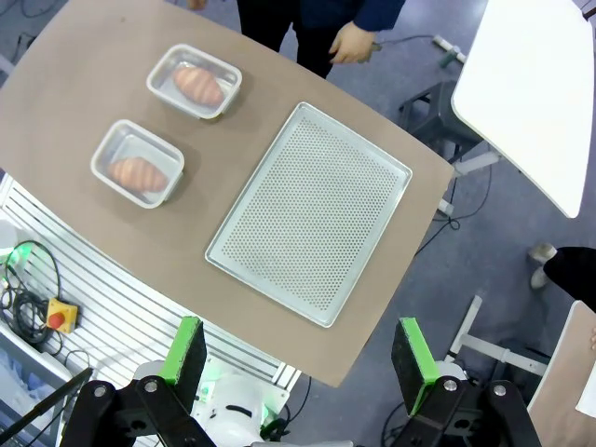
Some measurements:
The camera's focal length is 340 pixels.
Query: What would you say the width of the perforated metal tray at pixel (299, 235) is? Tell me briefly.
Result: 30.8 centimetres wide.
Query: Range to the golden ridged croissant at pixel (135, 174)? Tell me briefly.
Result: Depth: 63.2 centimetres.
Query: Please compute the straight-line distance between the golden ridged croissant at pixel (135, 174) and the perforated metal tray at pixel (299, 235). Tell me briefly.
Result: Around 36.8 centimetres.
